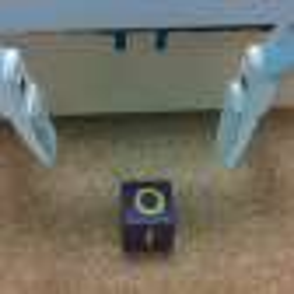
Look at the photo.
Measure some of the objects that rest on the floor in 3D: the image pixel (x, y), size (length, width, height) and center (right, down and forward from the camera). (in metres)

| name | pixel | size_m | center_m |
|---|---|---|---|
| purple cube | [148, 218] | [0.035, 0.034, 0.034] | [0.000, 0.049, 0.257] |

